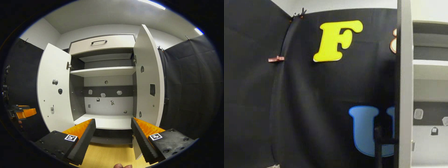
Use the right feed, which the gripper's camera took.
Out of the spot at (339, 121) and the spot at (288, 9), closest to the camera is the spot at (339, 121).
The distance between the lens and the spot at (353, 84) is 77 cm.
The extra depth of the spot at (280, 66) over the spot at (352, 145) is 13 cm.
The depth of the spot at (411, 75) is 17 cm.
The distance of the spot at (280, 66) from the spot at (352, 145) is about 61 cm.
